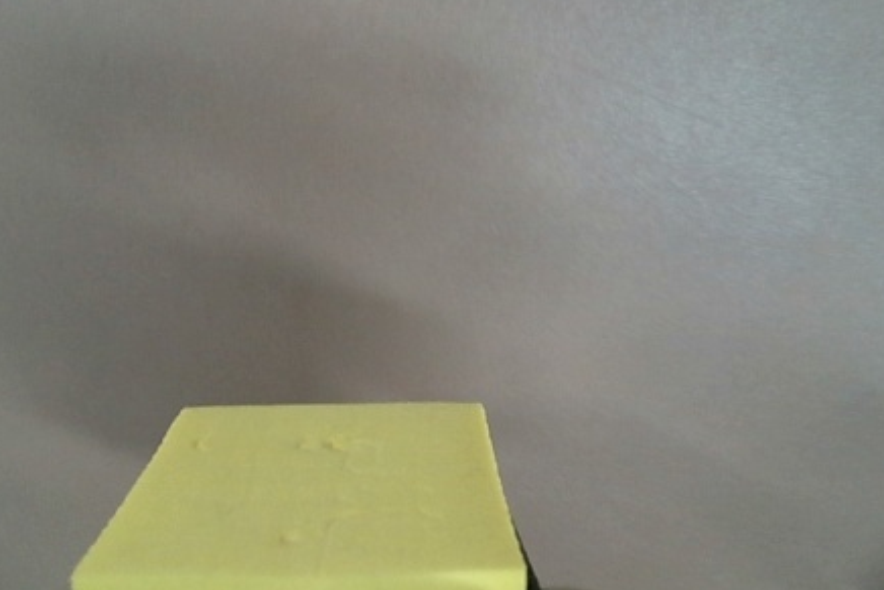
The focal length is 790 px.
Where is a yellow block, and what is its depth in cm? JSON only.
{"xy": [305, 572], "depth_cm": 10.1}
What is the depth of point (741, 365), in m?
0.231
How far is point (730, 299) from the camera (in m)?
0.227
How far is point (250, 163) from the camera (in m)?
0.231
